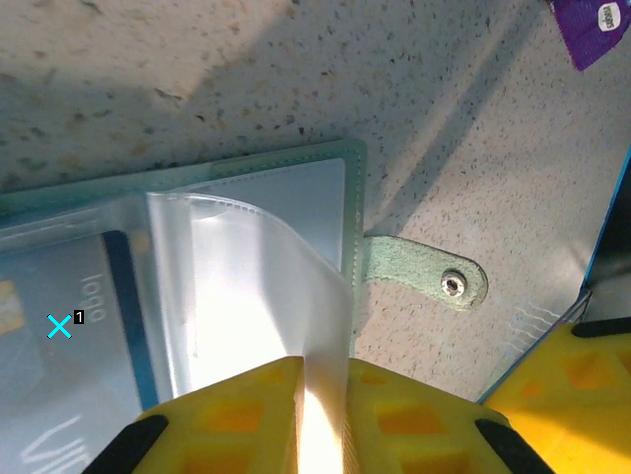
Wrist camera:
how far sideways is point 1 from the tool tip 5.7 centimeters to the left
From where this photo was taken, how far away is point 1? about 8.2 centimeters
